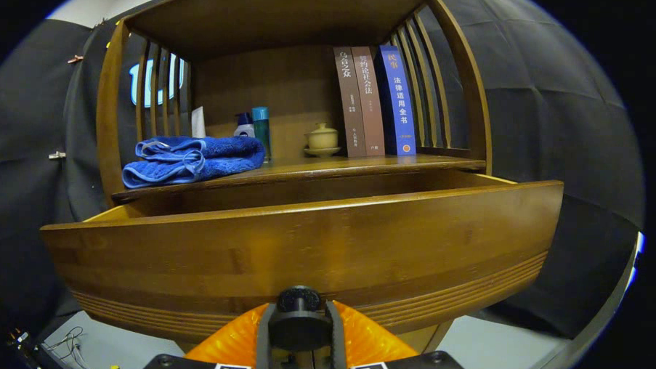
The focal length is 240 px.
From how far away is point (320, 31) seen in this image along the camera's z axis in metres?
0.472

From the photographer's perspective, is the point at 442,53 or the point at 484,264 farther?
the point at 442,53

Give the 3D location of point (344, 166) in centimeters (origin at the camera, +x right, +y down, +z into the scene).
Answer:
(2.0, -2.4, 27.7)

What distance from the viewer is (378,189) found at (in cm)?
35.6

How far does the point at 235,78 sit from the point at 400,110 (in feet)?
1.408

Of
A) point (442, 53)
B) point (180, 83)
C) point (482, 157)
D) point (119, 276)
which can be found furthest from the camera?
point (442, 53)

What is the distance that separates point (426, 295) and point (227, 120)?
60.4 centimetres

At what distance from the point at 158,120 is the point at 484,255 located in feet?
1.829

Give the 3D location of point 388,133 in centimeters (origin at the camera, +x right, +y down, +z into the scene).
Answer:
(12.3, -12.1, 46.5)

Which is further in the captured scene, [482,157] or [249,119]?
[249,119]

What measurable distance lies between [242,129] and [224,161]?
26.5cm

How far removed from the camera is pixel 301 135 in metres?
0.594

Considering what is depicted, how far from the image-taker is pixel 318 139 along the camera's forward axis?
50.6 cm

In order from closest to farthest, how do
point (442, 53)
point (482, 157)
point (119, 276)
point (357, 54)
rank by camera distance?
1. point (119, 276)
2. point (482, 157)
3. point (357, 54)
4. point (442, 53)

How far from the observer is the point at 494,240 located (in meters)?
0.159

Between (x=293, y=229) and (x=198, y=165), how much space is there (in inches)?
6.58

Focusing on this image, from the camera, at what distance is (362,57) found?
1.365ft

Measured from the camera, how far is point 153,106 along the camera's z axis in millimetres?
351

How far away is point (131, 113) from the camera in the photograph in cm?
75.4

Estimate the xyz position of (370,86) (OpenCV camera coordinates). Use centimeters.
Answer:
(8.7, -22.4, 42.9)

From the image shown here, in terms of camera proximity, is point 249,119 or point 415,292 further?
point 249,119

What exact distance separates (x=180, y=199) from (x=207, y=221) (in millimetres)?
250

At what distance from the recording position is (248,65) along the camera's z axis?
541mm
